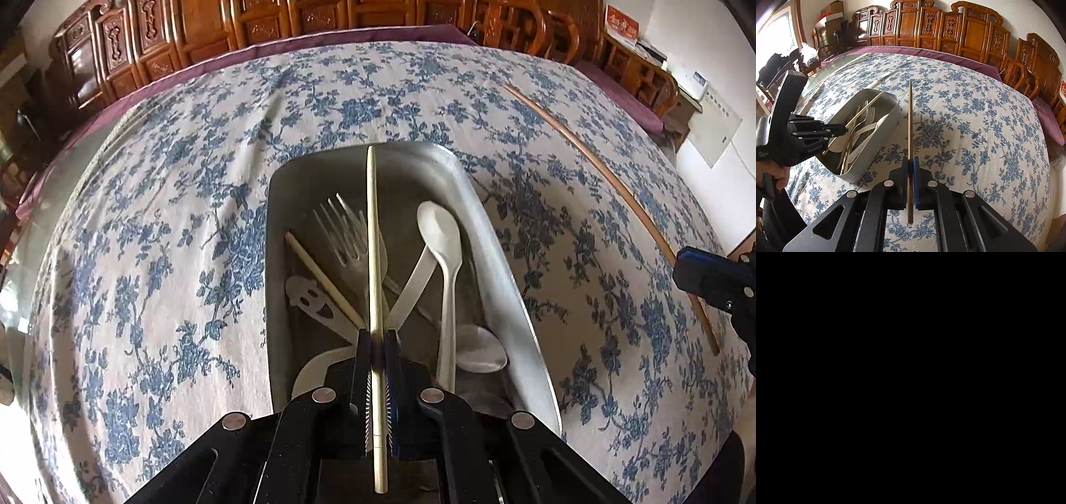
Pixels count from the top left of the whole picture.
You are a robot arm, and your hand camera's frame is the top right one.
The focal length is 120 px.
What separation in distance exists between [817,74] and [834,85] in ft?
1.315

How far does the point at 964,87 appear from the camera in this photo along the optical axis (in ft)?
1.233

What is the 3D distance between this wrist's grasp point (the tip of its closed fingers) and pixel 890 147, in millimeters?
124

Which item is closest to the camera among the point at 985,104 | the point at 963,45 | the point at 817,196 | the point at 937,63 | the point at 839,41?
the point at 817,196

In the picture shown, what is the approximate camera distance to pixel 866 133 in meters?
0.250

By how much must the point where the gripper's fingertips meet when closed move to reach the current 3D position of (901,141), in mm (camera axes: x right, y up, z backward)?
(-19, 15, -124)

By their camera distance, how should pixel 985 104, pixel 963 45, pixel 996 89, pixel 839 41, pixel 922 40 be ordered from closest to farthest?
pixel 985 104 → pixel 996 89 → pixel 963 45 → pixel 922 40 → pixel 839 41

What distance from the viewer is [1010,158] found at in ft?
0.704

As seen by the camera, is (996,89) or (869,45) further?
(869,45)

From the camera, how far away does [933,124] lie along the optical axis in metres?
0.278

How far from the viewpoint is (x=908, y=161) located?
4.44 inches

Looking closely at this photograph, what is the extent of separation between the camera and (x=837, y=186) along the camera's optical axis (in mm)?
190

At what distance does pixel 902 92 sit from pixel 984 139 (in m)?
0.272

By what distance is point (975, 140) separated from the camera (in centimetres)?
25.0

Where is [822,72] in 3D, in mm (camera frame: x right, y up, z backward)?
(-582, 389, -563)

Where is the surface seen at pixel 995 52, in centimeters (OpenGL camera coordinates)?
(79.3, 73.2, -71.8)

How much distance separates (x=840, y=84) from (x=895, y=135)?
369mm

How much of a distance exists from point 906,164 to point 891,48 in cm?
129.6

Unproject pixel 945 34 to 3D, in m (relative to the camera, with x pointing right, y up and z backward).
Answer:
(0.338, 0.940, -0.845)

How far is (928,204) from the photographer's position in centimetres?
6.6

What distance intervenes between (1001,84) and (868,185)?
0.660m

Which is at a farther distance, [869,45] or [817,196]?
[869,45]

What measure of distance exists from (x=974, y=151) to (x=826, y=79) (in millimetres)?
699

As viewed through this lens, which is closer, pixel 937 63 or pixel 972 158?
pixel 972 158

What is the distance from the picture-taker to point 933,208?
6.7cm

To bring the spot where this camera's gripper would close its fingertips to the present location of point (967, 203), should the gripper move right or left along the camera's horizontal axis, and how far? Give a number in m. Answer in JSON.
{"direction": "right", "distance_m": 0.035}

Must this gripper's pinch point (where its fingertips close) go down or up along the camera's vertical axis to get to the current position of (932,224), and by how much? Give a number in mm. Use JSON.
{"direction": "down", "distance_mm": 122}
